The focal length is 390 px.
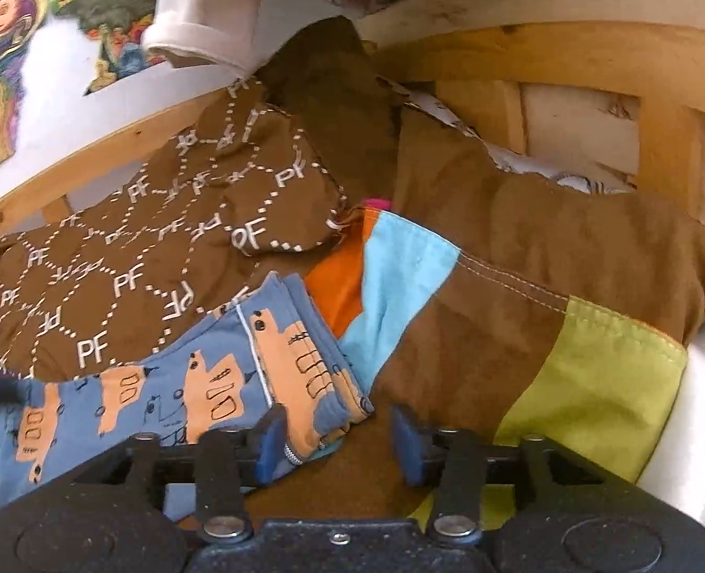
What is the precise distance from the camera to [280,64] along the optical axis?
1.321 feet

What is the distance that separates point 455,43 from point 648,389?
39.9 centimetres

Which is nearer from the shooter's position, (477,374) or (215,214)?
(477,374)

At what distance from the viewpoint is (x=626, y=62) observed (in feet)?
0.633

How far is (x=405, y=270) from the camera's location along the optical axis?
0.195 m

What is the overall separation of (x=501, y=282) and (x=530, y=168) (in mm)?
200

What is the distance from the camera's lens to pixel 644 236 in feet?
0.381

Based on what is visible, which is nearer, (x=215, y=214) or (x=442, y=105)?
(x=215, y=214)

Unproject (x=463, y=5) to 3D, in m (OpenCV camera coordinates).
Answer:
(0.120, -0.305, 0.331)

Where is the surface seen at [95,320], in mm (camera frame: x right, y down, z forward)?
(-239, 26, 308)

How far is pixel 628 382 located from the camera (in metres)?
0.091

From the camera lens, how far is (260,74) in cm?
40.8

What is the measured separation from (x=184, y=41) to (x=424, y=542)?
378 mm

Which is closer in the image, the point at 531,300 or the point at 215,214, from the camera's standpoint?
the point at 531,300

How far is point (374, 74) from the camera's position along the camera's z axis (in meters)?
0.398

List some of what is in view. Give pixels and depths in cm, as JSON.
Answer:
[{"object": "brown bedspread", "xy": [73, 283], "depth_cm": 34.2}, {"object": "blue pants", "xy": [210, 398], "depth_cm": 21.0}, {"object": "patchwork quilt", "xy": [597, 392], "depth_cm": 9.8}]

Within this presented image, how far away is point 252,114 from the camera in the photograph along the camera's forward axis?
1.166 ft

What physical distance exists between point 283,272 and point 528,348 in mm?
186
